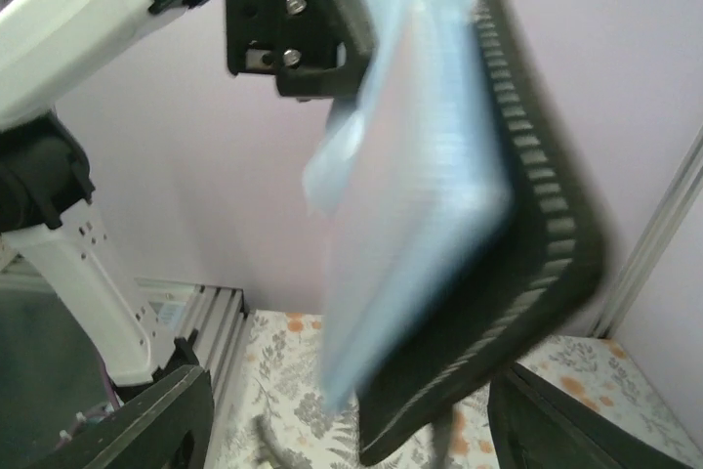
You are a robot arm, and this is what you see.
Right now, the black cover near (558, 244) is 6 centimetres from the gripper tips.
